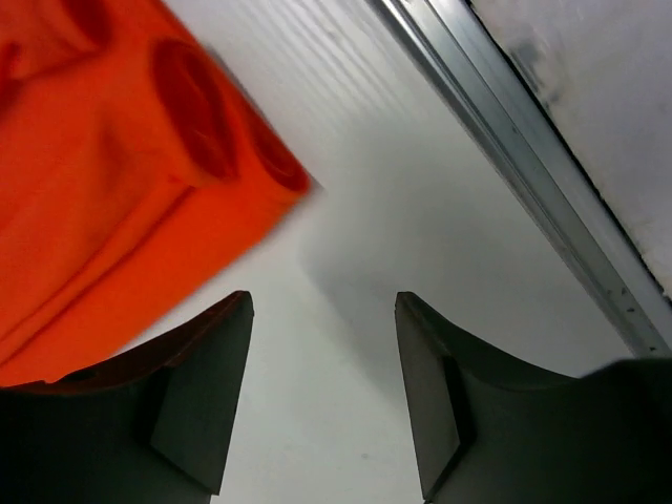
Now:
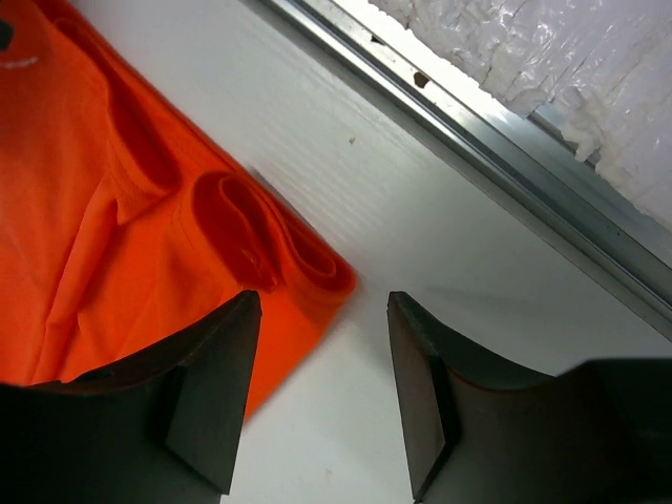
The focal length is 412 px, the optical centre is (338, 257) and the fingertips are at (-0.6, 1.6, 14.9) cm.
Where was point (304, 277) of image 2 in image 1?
[265, 175]
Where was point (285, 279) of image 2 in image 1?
[240, 173]
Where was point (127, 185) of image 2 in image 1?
[41, 28]
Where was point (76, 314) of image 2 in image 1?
out of view
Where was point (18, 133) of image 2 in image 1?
out of view
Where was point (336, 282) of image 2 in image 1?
[292, 183]
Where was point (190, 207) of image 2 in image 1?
[145, 79]
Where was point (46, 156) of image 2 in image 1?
out of view
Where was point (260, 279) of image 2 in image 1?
[212, 167]
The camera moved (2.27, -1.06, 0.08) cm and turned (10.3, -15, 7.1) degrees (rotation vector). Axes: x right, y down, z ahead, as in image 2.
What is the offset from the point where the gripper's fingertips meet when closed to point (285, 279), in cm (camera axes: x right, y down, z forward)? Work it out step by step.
Match in image 1: (240, 173)
Lens distortion: small
With the camera's turn undone = (240, 173) rotated by (-10.3, 15, -7.1) degrees = (346, 255)
Disparity in x = 346 − 285 = 61 px
Pixels from centre = 346 − 338 = 8 px
Depth = (focal length × move right − pixels from centre × move ahead) ÷ disparity = (412 × 2.27 − 8 × 0.08) ÷ 61 = (935.24 − 0.64) ÷ 61 = 934.6 ÷ 61 = 15.3 cm
Right of the camera = (x − centre x) × depth ÷ focal length = (285 − 338) × 15.3 ÷ 412 = -2.0 cm
Down from the camera = (y − centre y) × depth ÷ focal length = (279 − 257) × 15.3 ÷ 412 = 0.8 cm
From the fingertips = (right, down, depth) − fingertips = (-2.0, 0.8, 15.3) − (-0.6, 1.6, 14.9) = (-1.4, -0.8, 0.4) cm
Between the fingers? maybe
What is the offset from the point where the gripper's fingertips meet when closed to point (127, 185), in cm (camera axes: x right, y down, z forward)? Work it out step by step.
Match in image 1: (41, 28)
Lens distortion: small
With the camera's turn undone = (41, 28) rotated by (-10.3, 15, -7.1) degrees = (179, 164)
Disparity in x = 179 − 127 = 52 px
Pixels from centre = 179 − 338 = -159 px
Depth = (focal length × move right − pixels from centre × move ahead) ÷ disparity = (412 × 2.27 − (-159) × 0.08) ÷ 52 = (935.24 − (-12.72)) ÷ 52 = 947.96 ÷ 52 = 18.2 cm
Right of the camera = (x − centre x) × depth ÷ focal length = (127 − 338) × 18.2 ÷ 412 = -9.3 cm
Down from the camera = (y − centre y) × depth ÷ focal length = (185 − 257) × 18.2 ÷ 412 = -3.2 cm
From the fingertips = (right, down, depth) − fingertips = (-9.3, -3.2, 18.2) − (-0.6, 1.6, 14.9) = (-8.7, -4.8, 3.3) cm
Between the fingers? no
